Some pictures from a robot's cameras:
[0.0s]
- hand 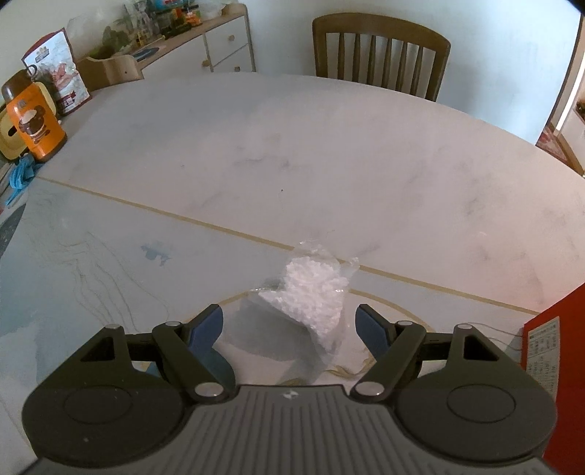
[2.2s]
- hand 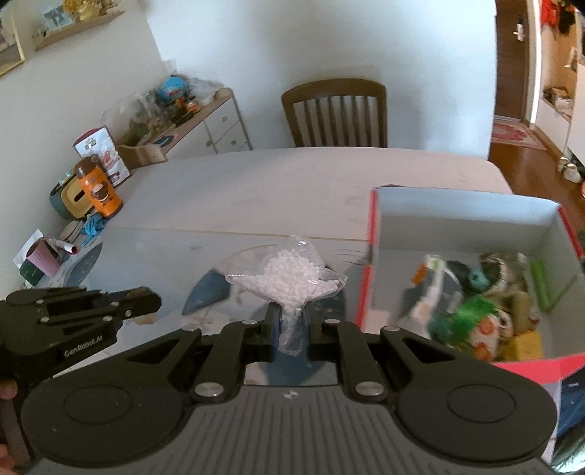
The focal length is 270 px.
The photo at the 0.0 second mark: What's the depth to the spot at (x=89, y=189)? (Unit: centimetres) 27.8
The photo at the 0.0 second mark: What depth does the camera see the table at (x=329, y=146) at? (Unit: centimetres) 27.2
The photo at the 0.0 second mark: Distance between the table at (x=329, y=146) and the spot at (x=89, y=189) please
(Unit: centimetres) 30.1
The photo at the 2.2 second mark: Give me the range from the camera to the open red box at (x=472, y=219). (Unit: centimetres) 30.4
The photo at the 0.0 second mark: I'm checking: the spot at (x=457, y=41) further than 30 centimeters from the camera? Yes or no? yes
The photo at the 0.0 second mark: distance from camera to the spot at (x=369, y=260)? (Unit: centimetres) 19.9
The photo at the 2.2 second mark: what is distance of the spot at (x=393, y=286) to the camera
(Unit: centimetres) 34.3
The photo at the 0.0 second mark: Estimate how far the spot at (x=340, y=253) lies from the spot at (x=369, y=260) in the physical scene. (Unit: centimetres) 2.2
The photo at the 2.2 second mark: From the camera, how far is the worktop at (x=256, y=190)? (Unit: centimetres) 57.1
